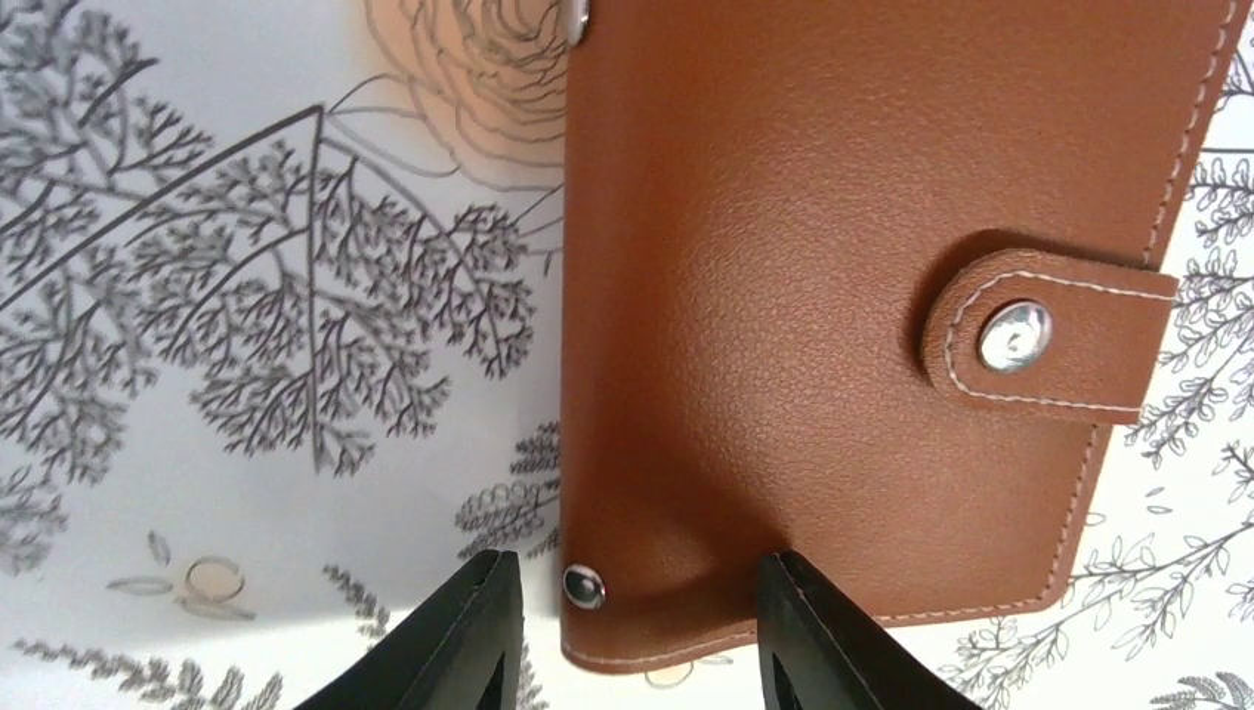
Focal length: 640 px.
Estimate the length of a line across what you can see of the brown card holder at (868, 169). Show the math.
Actual size: about 8.1 cm
Edges: (564, 336), (1160, 336)
Size in the image = 1160 - 564 = 596 px
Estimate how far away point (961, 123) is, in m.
0.074
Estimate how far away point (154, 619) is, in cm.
9.2
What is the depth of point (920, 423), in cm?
8.8
